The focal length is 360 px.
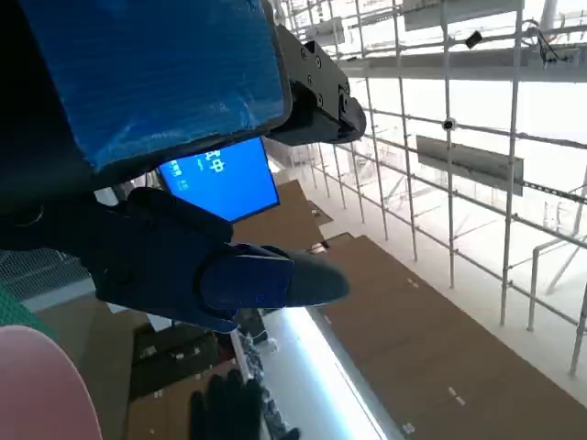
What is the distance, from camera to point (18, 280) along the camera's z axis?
1477 millimetres

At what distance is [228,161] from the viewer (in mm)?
1279

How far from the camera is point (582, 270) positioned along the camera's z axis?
2.411m

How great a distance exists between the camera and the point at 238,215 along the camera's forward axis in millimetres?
1362
